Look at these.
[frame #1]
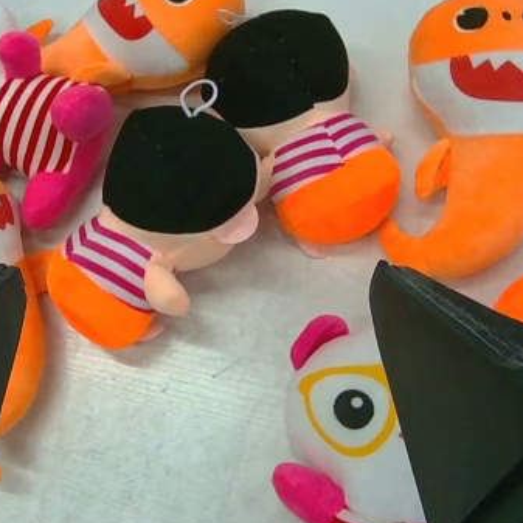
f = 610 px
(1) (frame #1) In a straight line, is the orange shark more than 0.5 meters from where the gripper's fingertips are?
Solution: no
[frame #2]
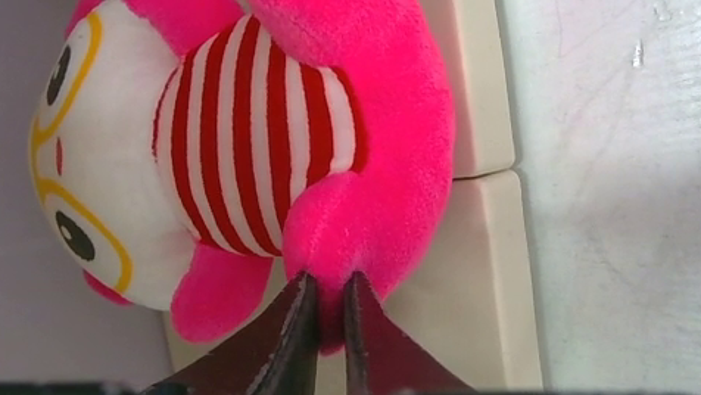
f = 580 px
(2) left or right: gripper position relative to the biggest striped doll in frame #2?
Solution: right
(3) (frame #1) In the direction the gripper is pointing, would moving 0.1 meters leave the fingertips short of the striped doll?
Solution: yes
